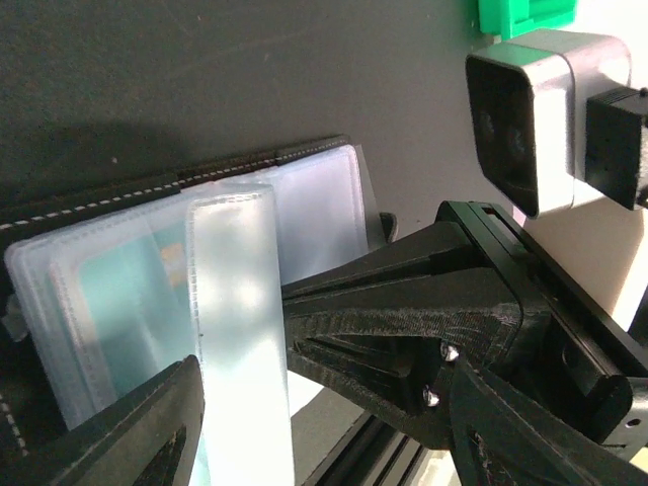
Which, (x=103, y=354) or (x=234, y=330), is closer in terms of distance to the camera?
(x=103, y=354)

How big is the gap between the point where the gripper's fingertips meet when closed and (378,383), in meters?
0.048

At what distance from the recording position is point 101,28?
0.095m

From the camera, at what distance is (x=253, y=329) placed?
120 mm

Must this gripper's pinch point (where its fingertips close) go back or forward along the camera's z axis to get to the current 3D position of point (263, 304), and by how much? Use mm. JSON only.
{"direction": "forward", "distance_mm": 24}

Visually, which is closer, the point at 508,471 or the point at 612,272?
the point at 508,471

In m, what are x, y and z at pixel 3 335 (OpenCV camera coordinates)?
(-0.067, 0.019, 0.083)

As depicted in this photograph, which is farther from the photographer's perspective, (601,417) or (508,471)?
(601,417)

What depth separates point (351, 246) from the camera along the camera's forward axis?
179mm

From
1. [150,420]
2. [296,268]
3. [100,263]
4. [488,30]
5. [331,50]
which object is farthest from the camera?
[488,30]

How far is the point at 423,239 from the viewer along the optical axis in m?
0.138

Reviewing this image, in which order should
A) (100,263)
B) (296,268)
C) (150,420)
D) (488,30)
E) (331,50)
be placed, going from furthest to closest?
1. (488,30)
2. (331,50)
3. (296,268)
4. (100,263)
5. (150,420)

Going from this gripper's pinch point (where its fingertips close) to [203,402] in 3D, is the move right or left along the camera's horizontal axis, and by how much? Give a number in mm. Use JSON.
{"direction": "left", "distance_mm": 30}

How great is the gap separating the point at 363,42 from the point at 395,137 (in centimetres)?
5.7

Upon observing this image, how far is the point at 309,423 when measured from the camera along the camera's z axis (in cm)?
17.9

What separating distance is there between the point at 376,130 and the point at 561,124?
0.131 metres

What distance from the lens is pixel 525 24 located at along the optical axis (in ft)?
1.164

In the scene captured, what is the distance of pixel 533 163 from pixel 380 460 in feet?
0.688

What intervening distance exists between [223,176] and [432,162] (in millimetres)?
202

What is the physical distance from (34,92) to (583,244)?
15.6 centimetres

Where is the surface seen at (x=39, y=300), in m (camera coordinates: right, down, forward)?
(-0.060, 0.011, 0.083)

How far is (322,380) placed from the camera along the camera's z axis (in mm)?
136

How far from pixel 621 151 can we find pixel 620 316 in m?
0.062

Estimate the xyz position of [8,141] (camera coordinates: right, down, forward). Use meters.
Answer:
(-0.066, -0.022, 0.081)

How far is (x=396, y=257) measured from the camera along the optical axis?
0.436 ft

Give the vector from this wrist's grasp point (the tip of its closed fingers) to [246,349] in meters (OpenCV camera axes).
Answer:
(-0.024, -0.002, 0.024)

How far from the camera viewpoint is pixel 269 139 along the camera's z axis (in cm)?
14.6
